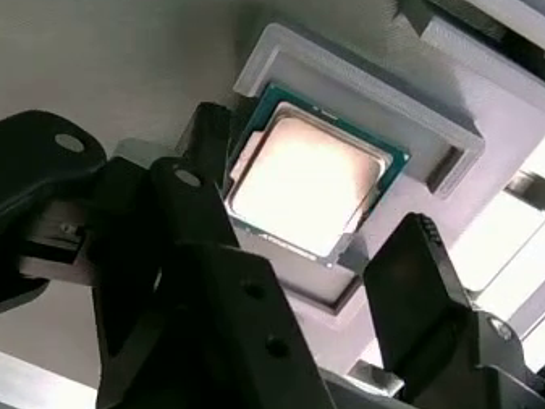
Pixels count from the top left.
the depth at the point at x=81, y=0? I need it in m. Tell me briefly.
Estimated at 0.146m.
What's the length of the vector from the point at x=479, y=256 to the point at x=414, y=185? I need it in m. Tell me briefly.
Close to 0.037m.
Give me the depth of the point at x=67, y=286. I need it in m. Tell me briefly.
Roughly 0.186m.
